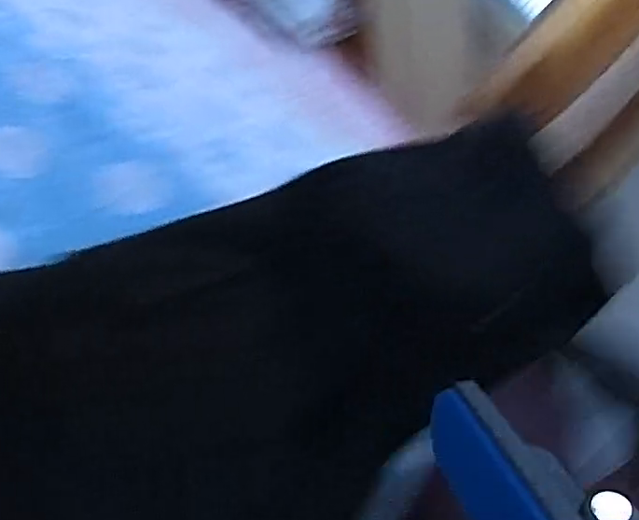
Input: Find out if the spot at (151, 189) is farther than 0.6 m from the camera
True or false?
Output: false
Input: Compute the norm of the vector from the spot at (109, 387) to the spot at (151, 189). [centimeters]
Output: Close to 11.8 cm.
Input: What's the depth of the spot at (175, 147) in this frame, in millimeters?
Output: 300 mm or so.
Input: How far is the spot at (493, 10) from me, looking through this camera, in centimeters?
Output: That's 102.9 cm.
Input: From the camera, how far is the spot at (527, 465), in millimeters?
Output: I'd say 87 mm.
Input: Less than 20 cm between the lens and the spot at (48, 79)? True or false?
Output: false
